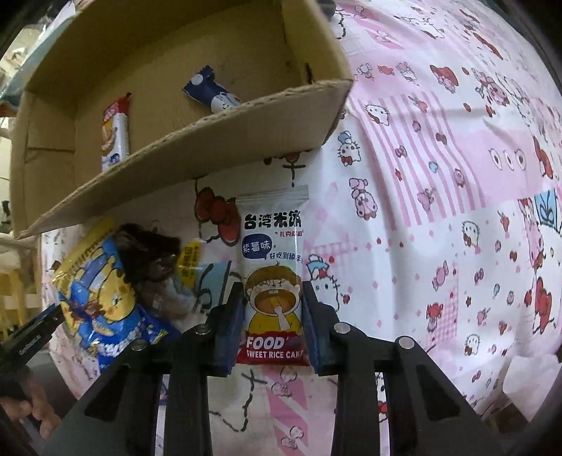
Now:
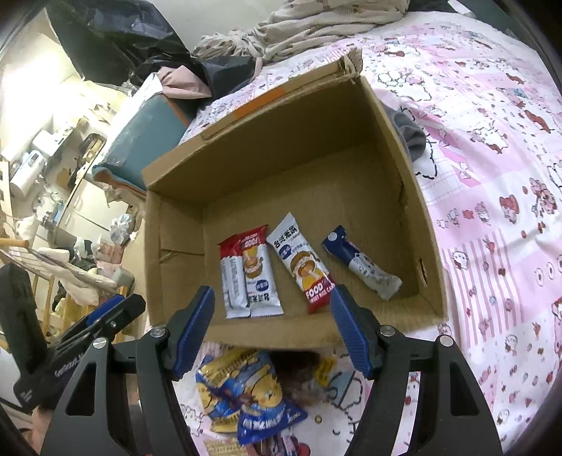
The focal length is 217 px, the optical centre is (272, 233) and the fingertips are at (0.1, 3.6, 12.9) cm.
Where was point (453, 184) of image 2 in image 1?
[366, 43]
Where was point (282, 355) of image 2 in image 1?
[131, 244]
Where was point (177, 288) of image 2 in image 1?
[40, 189]
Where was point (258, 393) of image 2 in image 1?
[105, 300]
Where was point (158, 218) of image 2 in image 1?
[29, 115]
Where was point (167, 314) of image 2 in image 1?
[30, 220]
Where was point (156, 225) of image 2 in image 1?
[25, 124]
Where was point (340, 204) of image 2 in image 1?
[213, 51]
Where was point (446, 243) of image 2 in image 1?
[357, 93]
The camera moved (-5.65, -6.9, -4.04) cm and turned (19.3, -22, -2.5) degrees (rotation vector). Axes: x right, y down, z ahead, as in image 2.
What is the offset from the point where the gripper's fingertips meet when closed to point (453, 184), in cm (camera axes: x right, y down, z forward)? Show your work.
Match in image 1: (366, 43)
Lens distortion: too large to triangulate
Depth by eye ≈ 17.0 cm
Right of the camera ≈ 19.8 cm
Down from the camera ≈ -5.4 cm
From the fingertips = (right, down, depth) − fingertips = (19.8, -5.4, 17.0) − (0.1, 3.6, 12.9) = (19.7, -9.0, 4.1) cm
Would the fingertips close on that exact spot? no
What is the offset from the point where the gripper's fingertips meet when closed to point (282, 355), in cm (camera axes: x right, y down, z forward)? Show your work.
Match in image 1: (131, 244)
Lens distortion: too large to triangulate
Depth by eye ≈ 20.4 cm
Right of the camera ≈ 1.1 cm
Down from the camera ≈ 13.0 cm
From the fingertips = (right, down, depth) − fingertips = (1.1, 13.0, 20.4) − (0.1, 3.6, 12.9) = (1.0, 9.4, 7.5) cm
Would the fingertips close on that exact spot? no
